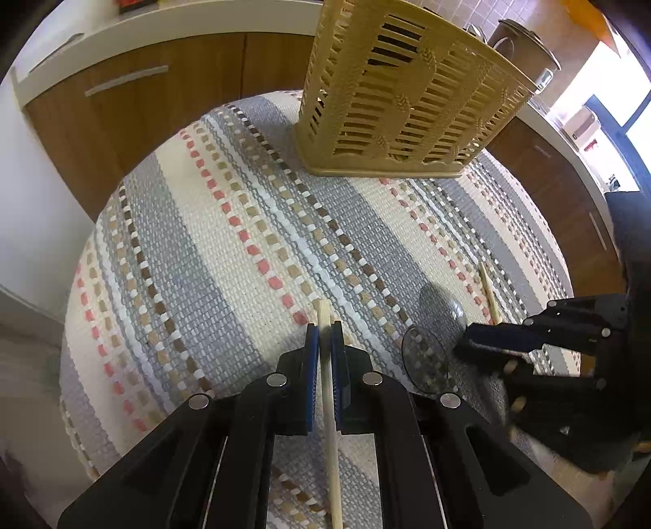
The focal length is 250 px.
straight-line distance the tan slotted utensil basket at (x=406, y=102) to the striped mat at (x=228, y=228): 14.6cm
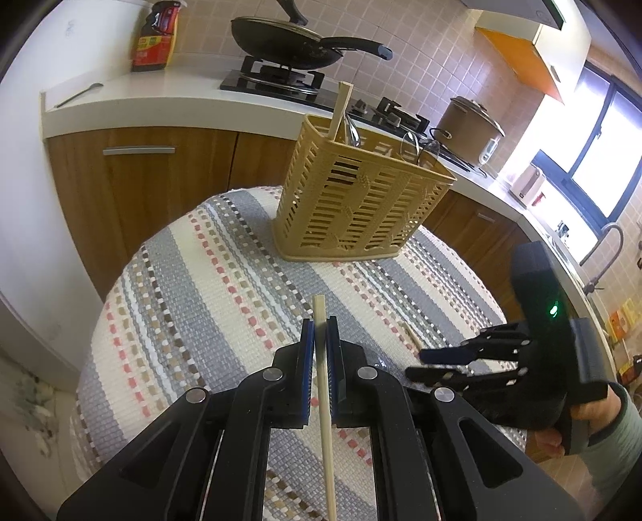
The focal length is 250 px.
straight-line distance the tan slatted utensil basket at (x=361, y=204) to the brown rice cooker at (x=470, y=128): 86.8cm
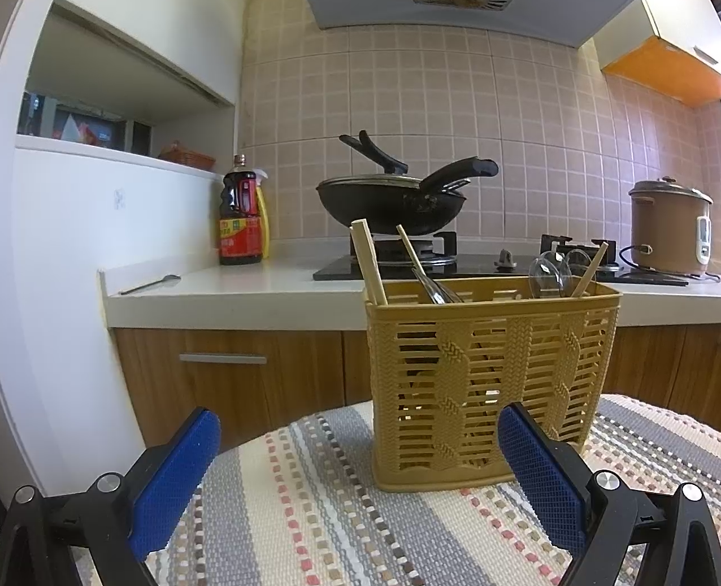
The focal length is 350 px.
straight-line distance the tan woven plastic utensil basket at (x=490, y=379) to the oil bottle at (x=241, y=221): 77.4cm
